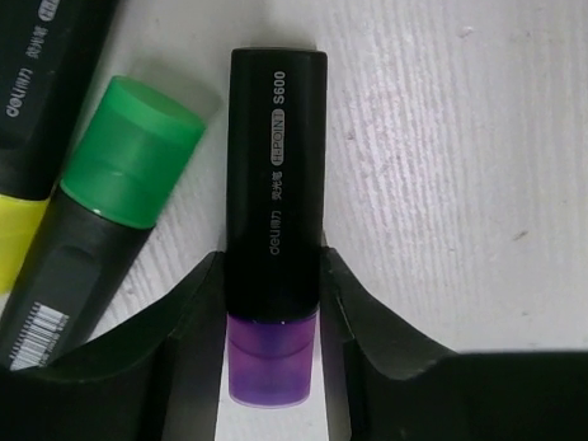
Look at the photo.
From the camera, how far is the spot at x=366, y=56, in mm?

129

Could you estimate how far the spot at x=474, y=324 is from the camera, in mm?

168

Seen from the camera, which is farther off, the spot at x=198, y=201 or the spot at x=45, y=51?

spot at x=198, y=201

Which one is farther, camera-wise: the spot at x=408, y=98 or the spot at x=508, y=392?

spot at x=408, y=98

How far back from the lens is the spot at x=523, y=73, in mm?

133

